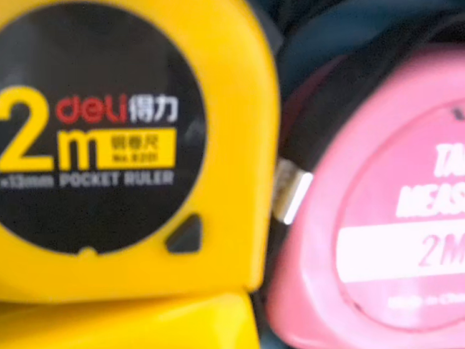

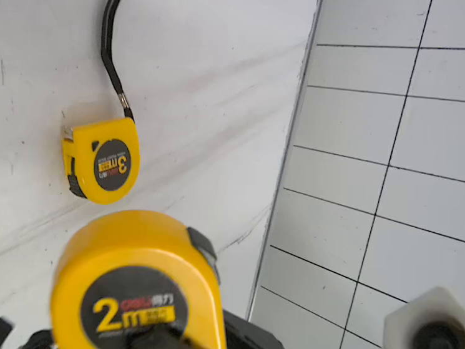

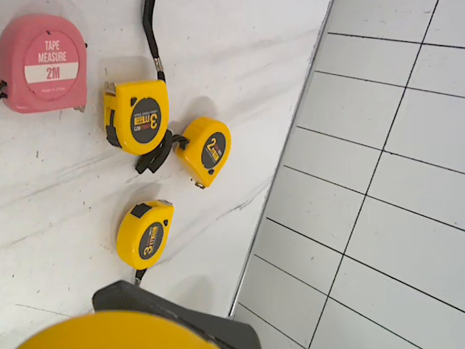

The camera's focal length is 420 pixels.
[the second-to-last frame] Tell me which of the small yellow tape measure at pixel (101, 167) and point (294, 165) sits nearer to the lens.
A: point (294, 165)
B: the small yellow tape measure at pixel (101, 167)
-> B: the small yellow tape measure at pixel (101, 167)
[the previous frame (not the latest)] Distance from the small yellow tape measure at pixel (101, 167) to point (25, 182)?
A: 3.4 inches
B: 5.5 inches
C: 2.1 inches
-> C: 2.1 inches
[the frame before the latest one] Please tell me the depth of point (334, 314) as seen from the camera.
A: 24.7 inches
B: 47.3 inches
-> A: 24.7 inches
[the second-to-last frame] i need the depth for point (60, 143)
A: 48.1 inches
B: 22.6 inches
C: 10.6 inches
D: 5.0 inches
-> C: 10.6 inches
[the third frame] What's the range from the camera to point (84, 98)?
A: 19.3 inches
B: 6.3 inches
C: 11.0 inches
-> C: 11.0 inches
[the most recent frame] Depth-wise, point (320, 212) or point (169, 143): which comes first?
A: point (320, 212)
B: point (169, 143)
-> B: point (169, 143)
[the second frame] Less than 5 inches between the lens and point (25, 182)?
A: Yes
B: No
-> B: No
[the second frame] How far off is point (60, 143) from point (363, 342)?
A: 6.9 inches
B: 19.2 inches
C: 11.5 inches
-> B: 19.2 inches
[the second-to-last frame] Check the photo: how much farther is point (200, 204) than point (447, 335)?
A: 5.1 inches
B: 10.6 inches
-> B: 10.6 inches
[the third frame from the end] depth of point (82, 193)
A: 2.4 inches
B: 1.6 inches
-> A: 2.4 inches
